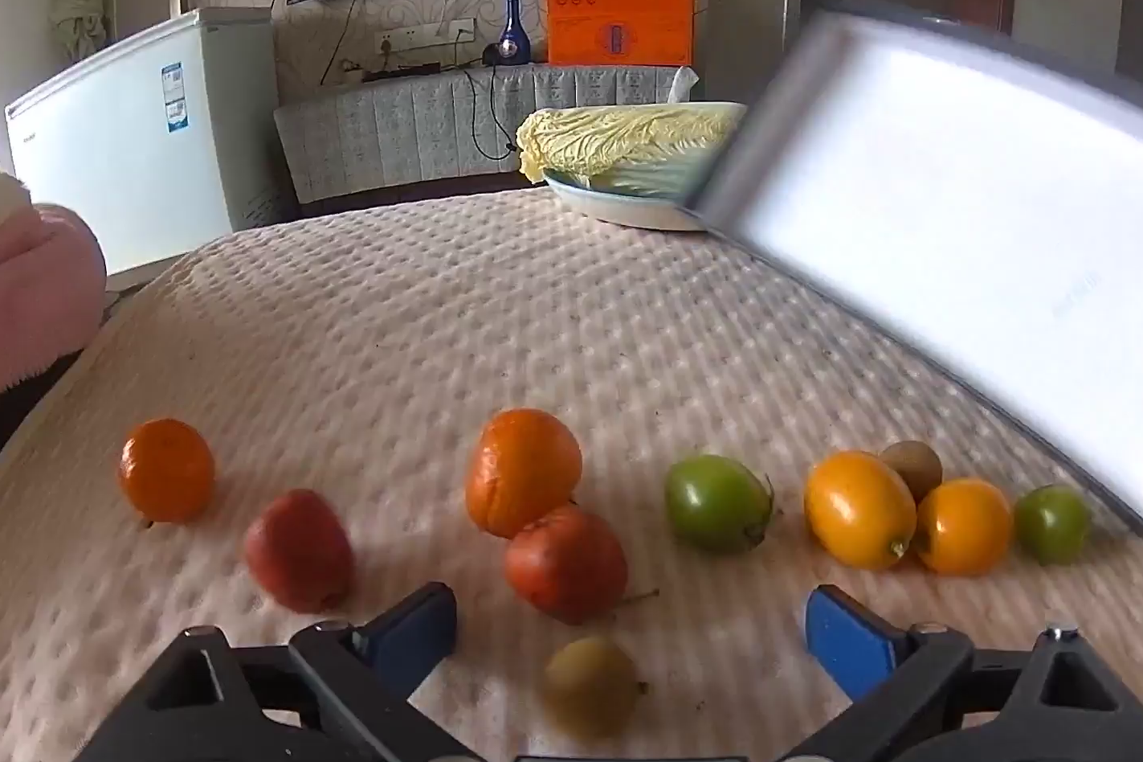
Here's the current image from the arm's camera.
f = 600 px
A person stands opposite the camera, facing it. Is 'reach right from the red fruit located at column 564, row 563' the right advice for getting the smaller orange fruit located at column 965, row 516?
no

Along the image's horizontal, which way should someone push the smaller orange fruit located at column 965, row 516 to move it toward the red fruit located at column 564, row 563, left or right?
left

